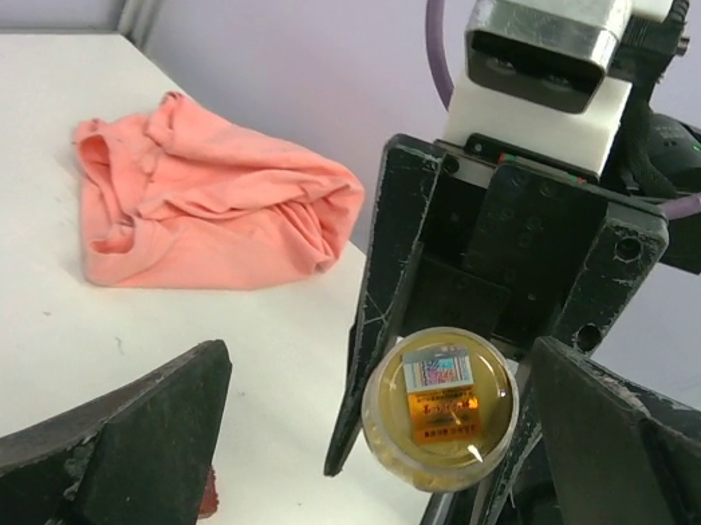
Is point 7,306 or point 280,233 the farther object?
point 280,233

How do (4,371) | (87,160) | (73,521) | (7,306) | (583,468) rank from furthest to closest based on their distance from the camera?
(87,160)
(7,306)
(4,371)
(583,468)
(73,521)

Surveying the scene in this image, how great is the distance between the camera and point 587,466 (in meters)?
0.102

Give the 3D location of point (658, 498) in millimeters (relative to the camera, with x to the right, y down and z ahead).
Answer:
(47, 36, 75)

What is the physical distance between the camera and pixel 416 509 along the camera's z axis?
0.489m

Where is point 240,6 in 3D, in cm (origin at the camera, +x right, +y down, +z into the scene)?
(-15.1, -35.6, 74.6)

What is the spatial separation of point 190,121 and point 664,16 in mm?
584

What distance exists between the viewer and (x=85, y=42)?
2.339ft

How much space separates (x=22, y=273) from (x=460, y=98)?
40.5cm

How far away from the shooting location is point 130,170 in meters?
0.558

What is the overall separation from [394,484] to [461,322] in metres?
0.337

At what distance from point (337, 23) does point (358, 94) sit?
9.3cm

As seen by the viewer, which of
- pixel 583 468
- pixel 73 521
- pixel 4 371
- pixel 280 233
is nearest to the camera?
pixel 73 521

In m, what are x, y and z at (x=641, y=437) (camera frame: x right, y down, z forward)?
(0.048, 0.029, 0.081)

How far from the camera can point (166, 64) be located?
2.731ft

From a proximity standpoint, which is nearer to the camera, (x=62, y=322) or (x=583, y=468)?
(x=583, y=468)

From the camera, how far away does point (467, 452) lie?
15.6 centimetres

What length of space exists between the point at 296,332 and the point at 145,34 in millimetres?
550

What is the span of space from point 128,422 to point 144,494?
1.6 centimetres

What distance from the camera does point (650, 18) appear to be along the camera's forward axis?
13.8 cm

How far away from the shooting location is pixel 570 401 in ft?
0.367

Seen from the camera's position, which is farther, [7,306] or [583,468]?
[7,306]

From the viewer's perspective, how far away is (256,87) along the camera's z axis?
0.782 metres
